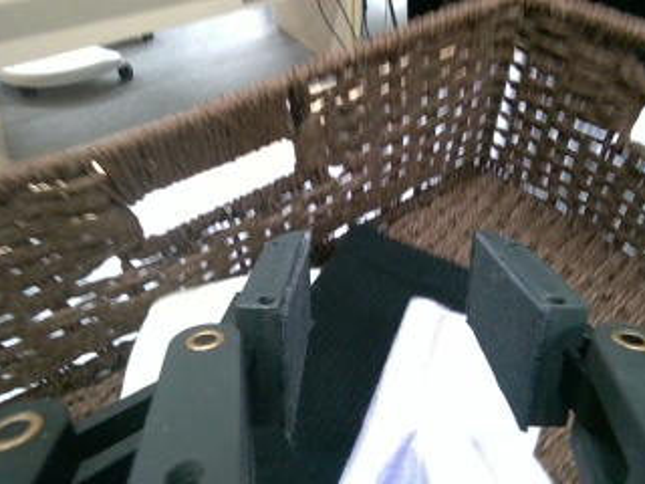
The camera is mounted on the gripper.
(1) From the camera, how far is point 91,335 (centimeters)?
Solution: Approximately 20.0 centimeters
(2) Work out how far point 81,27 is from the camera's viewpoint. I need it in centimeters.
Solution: Approximately 111.3 centimeters
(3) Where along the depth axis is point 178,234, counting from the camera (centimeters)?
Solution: Approximately 19.7 centimeters
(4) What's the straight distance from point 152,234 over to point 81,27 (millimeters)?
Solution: Approximately 1187 millimeters
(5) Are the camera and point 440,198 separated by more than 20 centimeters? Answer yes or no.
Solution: Yes
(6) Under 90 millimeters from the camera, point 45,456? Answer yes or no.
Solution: Yes
